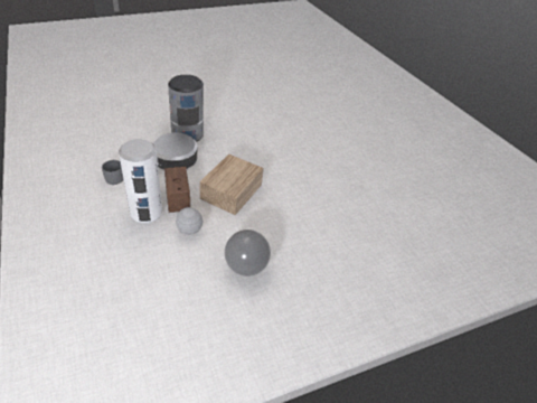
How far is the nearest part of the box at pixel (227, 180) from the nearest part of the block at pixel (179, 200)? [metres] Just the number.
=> 0.018
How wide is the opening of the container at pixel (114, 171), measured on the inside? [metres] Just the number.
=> 0.033
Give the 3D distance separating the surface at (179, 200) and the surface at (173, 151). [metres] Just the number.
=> 0.122
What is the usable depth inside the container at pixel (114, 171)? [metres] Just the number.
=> 0.025
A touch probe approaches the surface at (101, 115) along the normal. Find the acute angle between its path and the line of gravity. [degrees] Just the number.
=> 0
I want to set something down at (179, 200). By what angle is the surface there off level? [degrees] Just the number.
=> 90
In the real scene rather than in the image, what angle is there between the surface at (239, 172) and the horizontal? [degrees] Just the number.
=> 0
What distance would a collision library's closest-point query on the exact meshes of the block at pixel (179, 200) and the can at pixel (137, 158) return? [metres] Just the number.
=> 0.009
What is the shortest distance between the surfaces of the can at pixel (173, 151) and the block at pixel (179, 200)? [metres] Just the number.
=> 0.035
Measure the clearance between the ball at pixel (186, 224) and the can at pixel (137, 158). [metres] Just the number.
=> 0.035
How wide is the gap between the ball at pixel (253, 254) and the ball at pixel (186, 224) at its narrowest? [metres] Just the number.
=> 0.059
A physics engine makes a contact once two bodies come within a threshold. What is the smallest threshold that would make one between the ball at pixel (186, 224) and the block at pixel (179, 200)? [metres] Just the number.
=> 0.023
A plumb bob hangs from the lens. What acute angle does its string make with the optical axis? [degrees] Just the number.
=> 47
